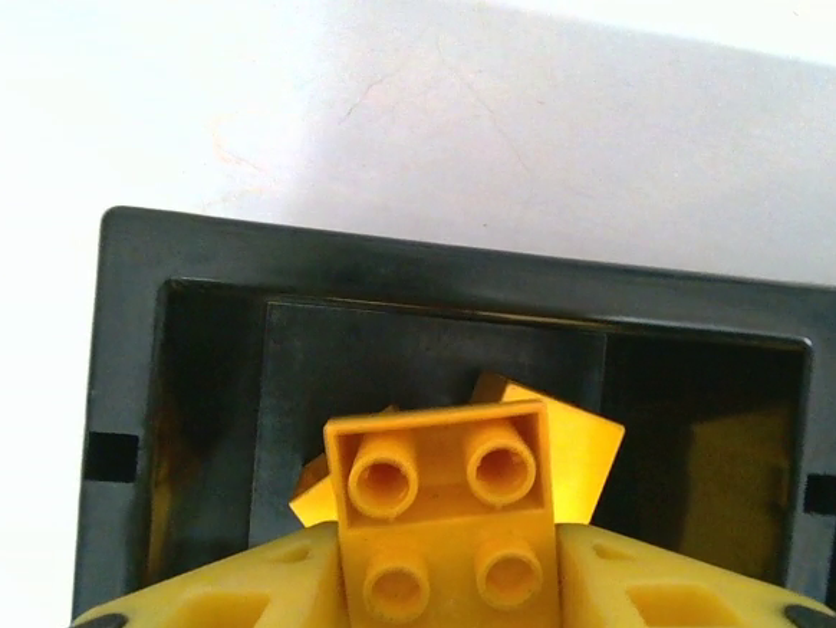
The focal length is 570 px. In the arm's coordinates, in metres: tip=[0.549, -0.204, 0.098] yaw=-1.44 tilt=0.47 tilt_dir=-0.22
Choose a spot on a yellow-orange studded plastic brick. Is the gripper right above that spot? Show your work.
Yellow-orange studded plastic brick: at (443, 523)
Spot straight below the gripper: (452, 553)
Error right in the picture: about -0.003 m
Error up in the picture: about 0.008 m
Picture right, in the arm's axes = (cos(yaw), sin(yaw)) = (cos(-1.44), sin(-1.44)) = (0.130, -0.991)
Picture up, in the arm's axes = (-sin(yaw), cos(yaw)) = (0.991, 0.130)
Move = error right * picture right + error up * picture up = -0.003 * (0.130, -0.991) + 0.008 * (0.991, 0.130) = (0.008, 0.004) m
Goal = tip + move = (0.549, -0.204) + (0.008, 0.004) = (0.557, -0.200) m
Distance to move = sqrt(0.008^2 + 0.004^2) = 0.009 m
Lined up (within 0.02 m)? 0.009 < 0.02, so yes
